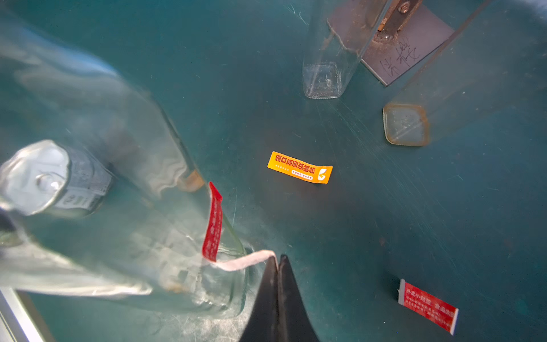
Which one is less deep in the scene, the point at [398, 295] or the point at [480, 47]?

point at [480, 47]

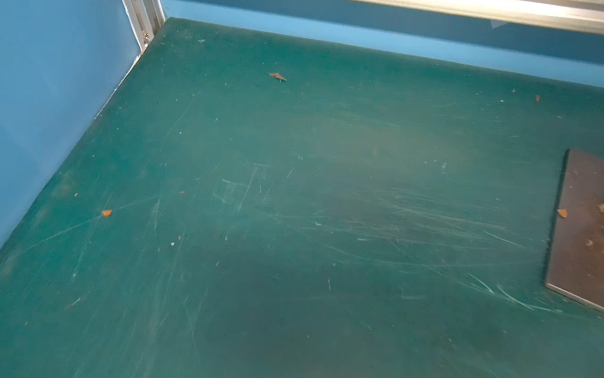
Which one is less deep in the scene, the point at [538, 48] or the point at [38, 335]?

point at [38, 335]

